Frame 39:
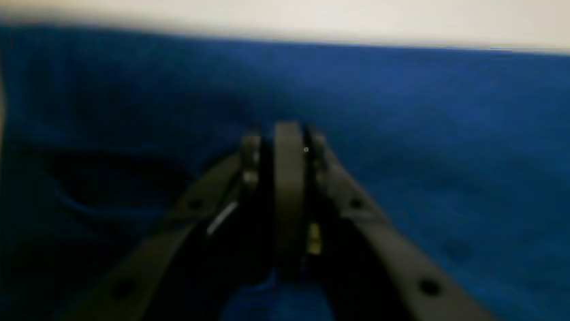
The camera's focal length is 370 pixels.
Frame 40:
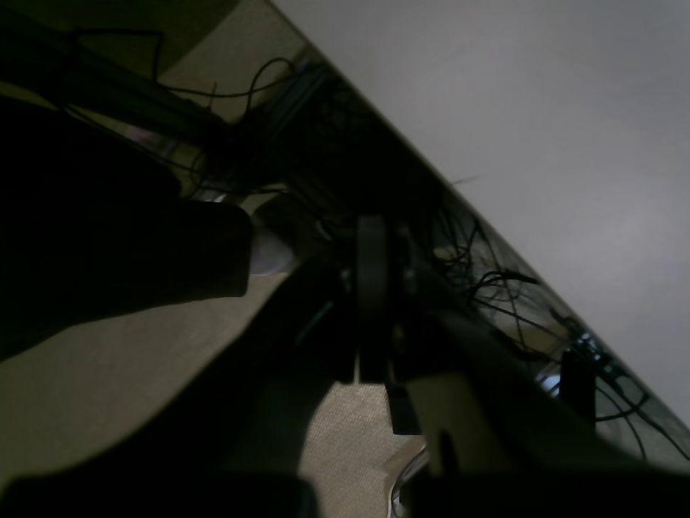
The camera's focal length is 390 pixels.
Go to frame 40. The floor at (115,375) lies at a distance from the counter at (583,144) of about 129.6 centimeters.
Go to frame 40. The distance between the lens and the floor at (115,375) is 113.8 centimeters.
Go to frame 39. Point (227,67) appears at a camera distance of 13.7 centimeters.
